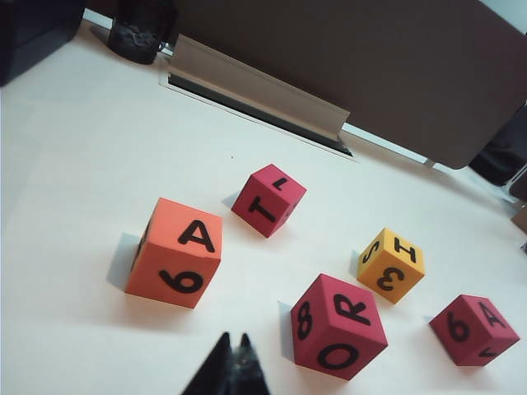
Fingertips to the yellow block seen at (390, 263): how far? 32.3 cm
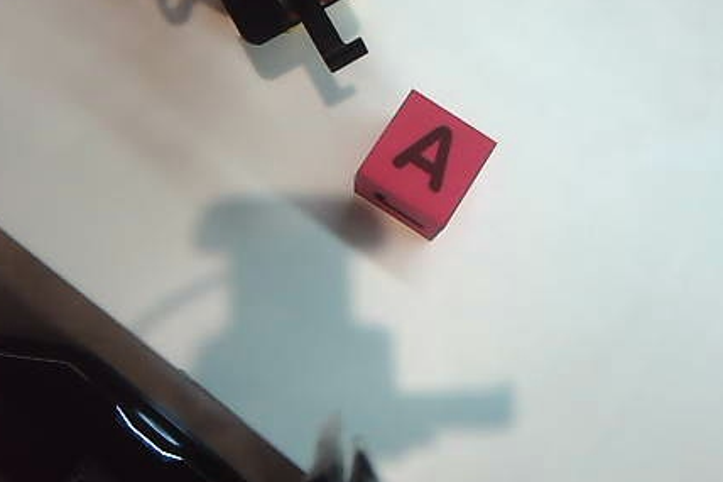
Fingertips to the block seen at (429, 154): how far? 28.2 cm
